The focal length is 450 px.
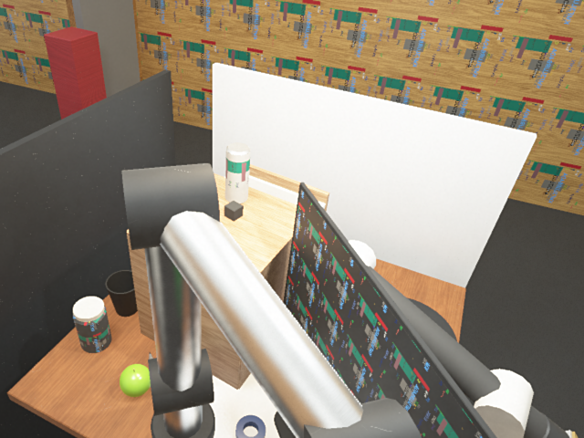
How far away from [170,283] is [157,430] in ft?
1.46

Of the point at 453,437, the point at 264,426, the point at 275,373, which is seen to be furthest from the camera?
the point at 264,426

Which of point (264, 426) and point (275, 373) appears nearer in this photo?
point (275, 373)

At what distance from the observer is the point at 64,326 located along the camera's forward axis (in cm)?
124.1

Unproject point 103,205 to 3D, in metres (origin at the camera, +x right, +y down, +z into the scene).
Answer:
(-0.532, -0.038, 1.246)

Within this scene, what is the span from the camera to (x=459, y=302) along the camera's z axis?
131.9 centimetres

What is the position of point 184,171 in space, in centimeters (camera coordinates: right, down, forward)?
(-13.0, -5.8, 53.9)

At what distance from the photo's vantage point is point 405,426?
461mm

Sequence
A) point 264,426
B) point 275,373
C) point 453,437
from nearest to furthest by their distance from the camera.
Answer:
1. point 275,373
2. point 453,437
3. point 264,426

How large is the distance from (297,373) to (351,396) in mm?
64

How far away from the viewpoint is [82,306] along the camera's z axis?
3.240ft

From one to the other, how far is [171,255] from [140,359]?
0.63m

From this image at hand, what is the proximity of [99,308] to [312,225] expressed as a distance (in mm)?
531

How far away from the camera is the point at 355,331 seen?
2.391 ft

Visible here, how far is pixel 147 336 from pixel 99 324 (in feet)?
0.44

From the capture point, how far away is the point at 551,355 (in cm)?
225.8

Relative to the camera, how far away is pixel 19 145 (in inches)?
36.31

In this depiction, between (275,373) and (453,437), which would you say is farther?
(453,437)

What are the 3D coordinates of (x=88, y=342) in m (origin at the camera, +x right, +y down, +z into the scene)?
(-0.465, 0.283, 1.007)

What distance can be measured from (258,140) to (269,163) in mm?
86

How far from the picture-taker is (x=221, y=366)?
992 mm

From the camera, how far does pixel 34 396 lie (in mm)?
936
